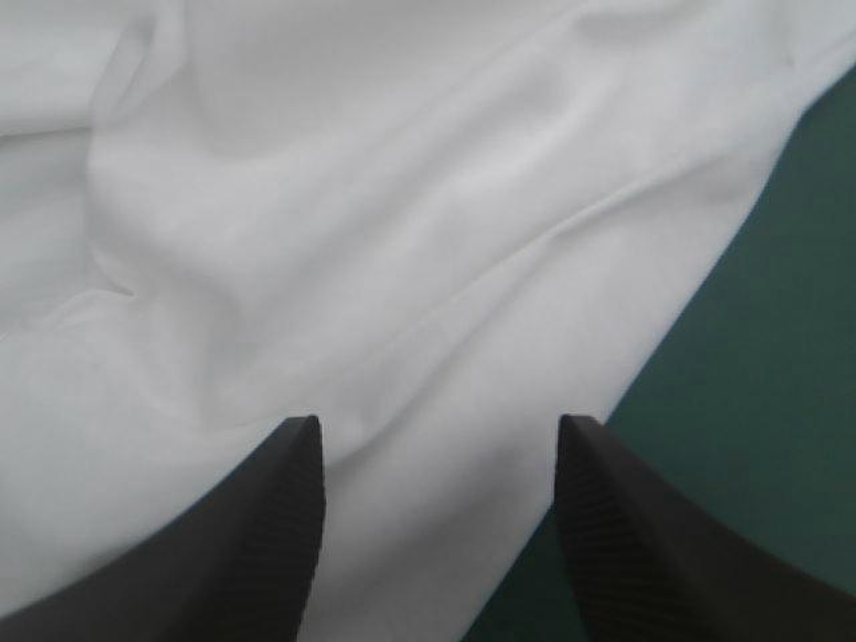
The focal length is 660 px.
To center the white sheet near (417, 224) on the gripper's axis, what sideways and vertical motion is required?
0.4cm left, 2.8cm up
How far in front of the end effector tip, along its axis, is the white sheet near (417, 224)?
6.5cm
